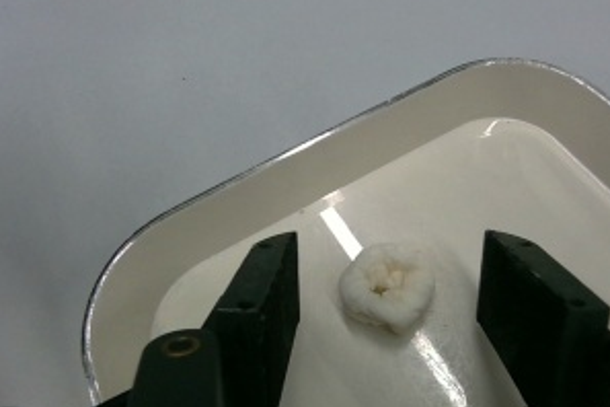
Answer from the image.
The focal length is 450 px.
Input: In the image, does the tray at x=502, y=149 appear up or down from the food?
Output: up
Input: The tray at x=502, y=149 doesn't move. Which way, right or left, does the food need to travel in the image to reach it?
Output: right
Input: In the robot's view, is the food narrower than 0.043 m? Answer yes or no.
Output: yes
